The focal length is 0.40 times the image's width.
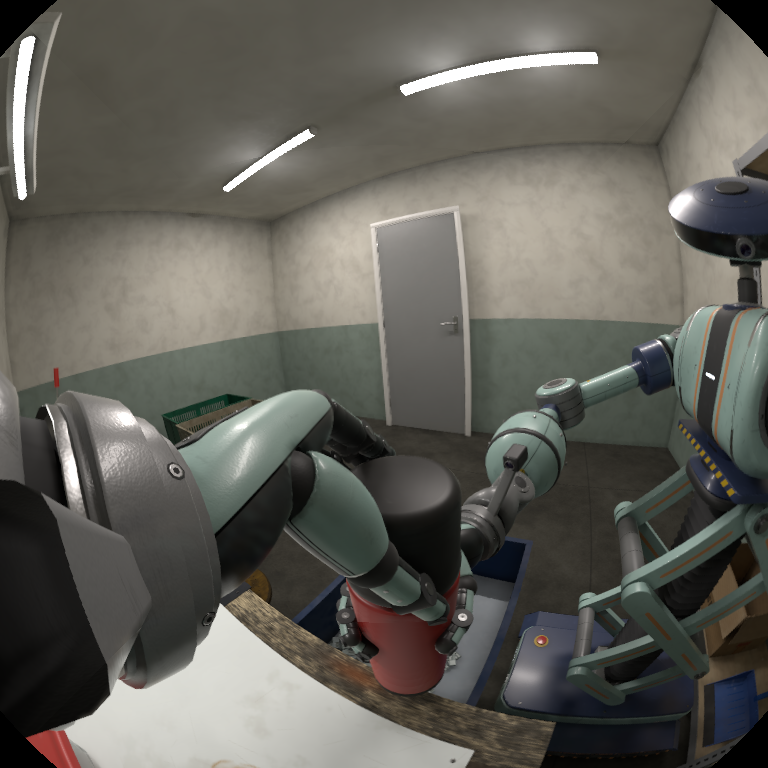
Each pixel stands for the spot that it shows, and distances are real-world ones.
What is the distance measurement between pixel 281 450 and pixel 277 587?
1482mm

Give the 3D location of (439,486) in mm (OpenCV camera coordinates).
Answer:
(28, 52, 147)

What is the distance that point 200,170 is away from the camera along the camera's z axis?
1.782 metres

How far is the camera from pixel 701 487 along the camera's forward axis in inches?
10.46

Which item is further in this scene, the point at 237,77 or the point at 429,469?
the point at 237,77

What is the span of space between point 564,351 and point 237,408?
290.1cm

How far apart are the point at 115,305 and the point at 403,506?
3.318 m

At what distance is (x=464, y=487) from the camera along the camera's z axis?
1889 millimetres

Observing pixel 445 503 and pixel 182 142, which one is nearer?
pixel 445 503

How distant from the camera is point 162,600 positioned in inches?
1.11

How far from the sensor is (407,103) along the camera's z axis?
4.565ft

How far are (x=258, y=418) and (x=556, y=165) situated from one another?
2878 mm

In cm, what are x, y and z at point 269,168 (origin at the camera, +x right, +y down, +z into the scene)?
(-101.8, -191.6, 209.4)

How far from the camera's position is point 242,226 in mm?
3198

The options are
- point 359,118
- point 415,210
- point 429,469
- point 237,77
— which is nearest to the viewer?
point 429,469

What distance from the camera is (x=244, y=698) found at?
190 mm

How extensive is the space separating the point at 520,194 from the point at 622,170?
96.9cm

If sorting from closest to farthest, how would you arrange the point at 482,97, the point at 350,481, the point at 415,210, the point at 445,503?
the point at 350,481 → the point at 445,503 → the point at 482,97 → the point at 415,210

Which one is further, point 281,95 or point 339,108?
point 339,108

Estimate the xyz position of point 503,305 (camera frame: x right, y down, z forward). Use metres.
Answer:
(1.006, -0.661, 2.367)

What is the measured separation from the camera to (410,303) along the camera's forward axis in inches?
106.29

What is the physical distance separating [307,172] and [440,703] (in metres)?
3.261

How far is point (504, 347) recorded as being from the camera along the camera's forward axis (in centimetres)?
244.8
